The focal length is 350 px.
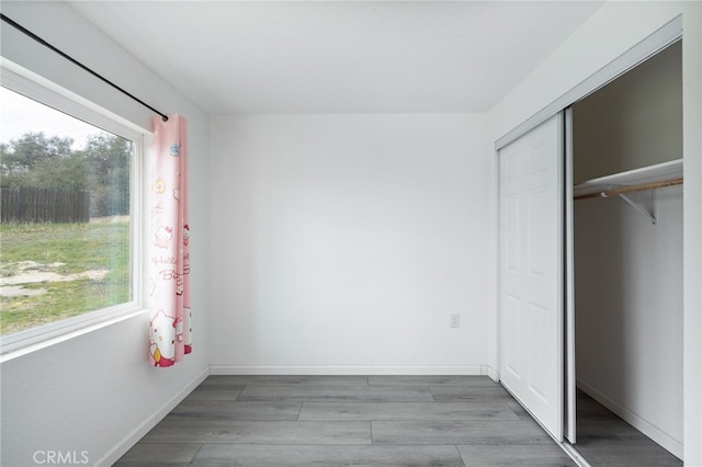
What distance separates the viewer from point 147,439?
7.23 ft

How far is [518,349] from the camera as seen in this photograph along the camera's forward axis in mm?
2680

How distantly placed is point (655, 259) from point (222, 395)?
322 centimetres

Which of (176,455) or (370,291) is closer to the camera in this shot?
(176,455)

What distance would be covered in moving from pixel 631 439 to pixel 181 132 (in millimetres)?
3521

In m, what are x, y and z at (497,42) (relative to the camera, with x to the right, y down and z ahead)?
(0.86, -1.12, 2.04)

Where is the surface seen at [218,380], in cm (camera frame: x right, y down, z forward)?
(-117, 131, 309)

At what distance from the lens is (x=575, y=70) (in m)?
1.94

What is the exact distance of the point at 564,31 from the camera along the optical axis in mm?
1920

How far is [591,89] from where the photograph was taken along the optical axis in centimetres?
182

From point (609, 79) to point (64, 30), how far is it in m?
2.65

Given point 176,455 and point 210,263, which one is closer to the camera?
point 176,455

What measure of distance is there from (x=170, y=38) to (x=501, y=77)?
217 centimetres

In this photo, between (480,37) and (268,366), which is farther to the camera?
(268,366)

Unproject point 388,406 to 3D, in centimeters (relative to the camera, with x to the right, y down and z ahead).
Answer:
(29, 131, 263)

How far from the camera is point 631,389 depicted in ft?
7.66

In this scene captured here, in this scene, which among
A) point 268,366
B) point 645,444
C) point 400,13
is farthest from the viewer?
point 268,366

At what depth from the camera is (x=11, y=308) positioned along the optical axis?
152 centimetres

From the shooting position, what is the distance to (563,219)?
213 cm

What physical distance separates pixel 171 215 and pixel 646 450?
3238 millimetres

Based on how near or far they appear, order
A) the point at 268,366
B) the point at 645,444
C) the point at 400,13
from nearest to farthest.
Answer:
1. the point at 400,13
2. the point at 645,444
3. the point at 268,366

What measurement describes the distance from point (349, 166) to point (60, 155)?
82.1 inches

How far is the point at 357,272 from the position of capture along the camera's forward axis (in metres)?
3.24
